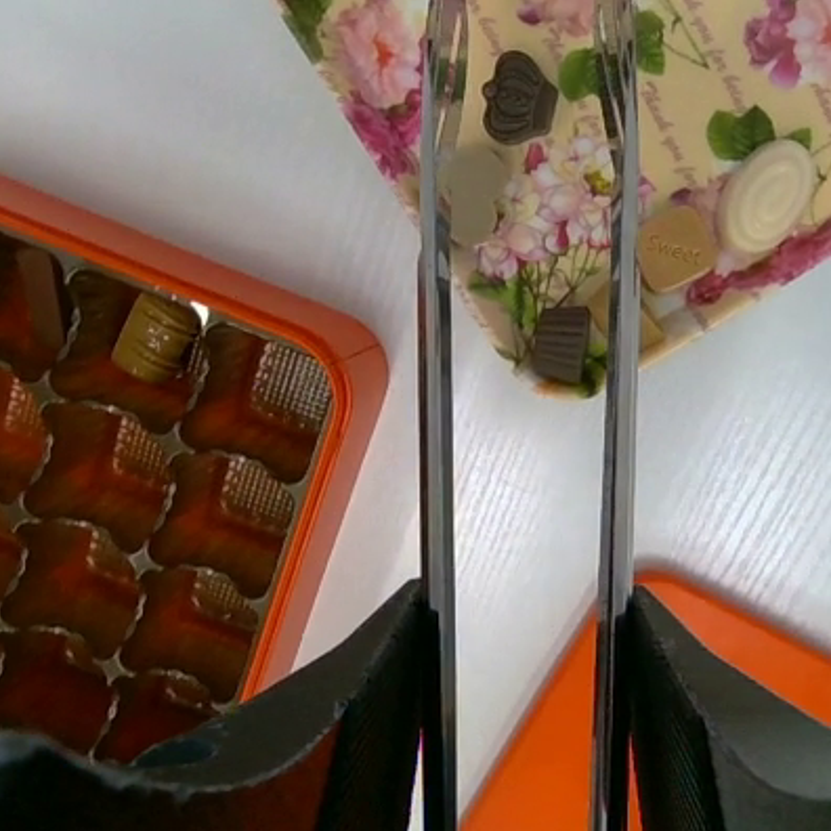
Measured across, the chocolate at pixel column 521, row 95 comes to 2 cm.
